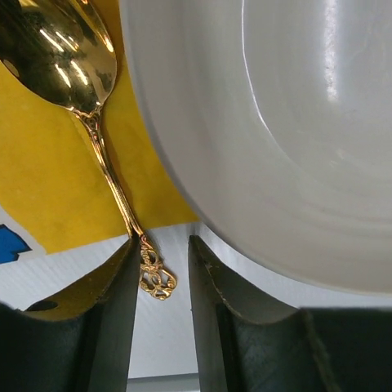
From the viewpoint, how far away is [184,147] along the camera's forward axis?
0.097m

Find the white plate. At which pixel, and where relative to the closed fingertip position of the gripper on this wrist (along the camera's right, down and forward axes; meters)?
[301,122], offset (0.051, -0.046, -0.037)

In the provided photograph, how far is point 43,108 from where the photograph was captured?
0.105m

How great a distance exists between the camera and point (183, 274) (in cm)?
16.2

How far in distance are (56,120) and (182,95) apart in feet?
0.153

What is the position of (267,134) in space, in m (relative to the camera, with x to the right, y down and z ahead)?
(0.025, -0.021, 0.113)

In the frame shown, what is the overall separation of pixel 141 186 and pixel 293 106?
0.062m

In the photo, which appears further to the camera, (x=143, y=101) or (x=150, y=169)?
(x=150, y=169)

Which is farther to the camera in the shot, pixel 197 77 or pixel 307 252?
pixel 307 252

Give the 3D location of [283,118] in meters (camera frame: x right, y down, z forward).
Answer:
(0.029, -0.026, 0.110)

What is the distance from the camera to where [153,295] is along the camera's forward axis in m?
0.172

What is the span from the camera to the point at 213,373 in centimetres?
7.5

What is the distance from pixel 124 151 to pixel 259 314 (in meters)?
0.074

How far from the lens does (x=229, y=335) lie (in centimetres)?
5.6

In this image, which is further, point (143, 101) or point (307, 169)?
point (307, 169)

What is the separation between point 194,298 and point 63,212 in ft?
0.219

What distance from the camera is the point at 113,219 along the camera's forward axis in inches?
5.37

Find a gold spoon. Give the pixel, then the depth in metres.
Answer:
(55, 48), 0.088 metres

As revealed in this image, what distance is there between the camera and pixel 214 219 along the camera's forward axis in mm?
108
